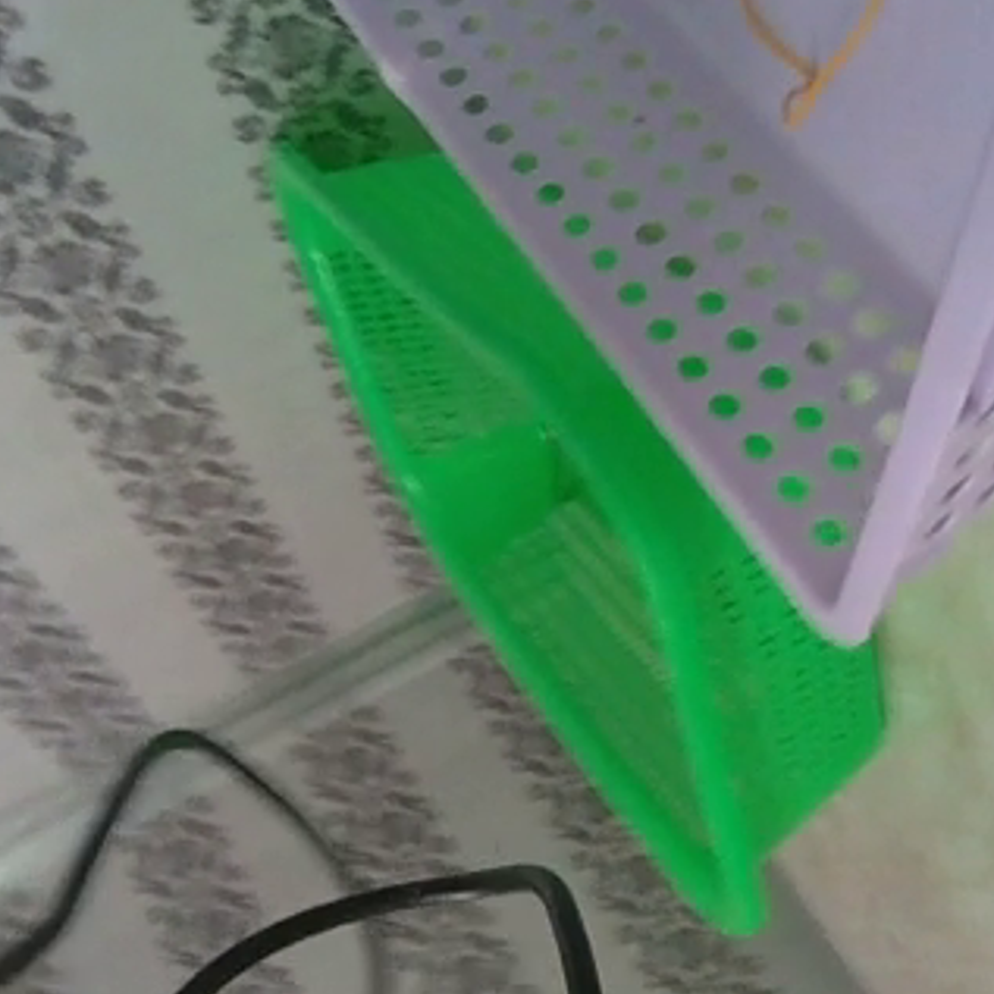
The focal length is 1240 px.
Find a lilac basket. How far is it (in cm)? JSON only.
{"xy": [879, 311], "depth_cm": 31.9}
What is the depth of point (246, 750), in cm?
89.1
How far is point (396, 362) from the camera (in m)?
0.662
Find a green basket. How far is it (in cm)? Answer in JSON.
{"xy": [710, 713], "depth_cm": 38.4}
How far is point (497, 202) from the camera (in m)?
0.348
